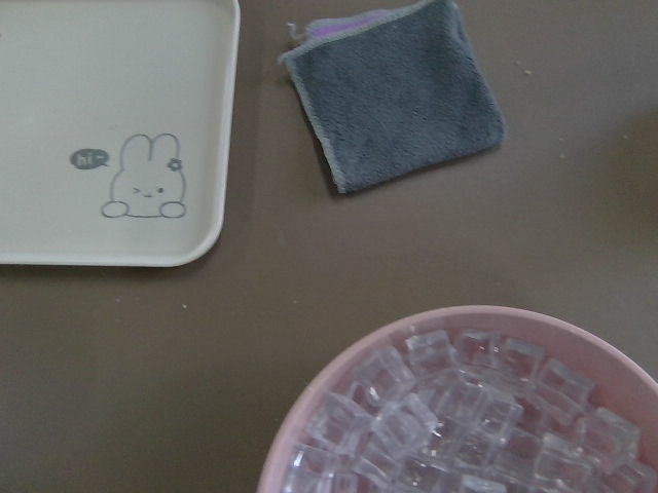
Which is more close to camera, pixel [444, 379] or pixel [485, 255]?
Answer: pixel [444, 379]
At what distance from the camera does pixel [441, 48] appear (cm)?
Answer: 33.7
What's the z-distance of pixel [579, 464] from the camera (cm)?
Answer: 23.8
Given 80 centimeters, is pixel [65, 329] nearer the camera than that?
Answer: Yes.
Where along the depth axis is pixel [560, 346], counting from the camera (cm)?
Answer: 23.0
